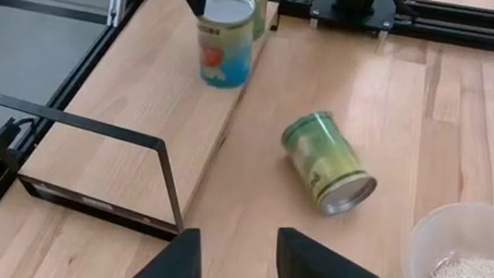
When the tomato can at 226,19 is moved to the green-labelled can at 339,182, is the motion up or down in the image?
down

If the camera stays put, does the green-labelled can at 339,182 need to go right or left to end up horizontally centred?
left

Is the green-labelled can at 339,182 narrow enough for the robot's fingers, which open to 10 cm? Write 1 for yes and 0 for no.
1

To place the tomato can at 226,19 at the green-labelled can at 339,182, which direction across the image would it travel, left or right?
right

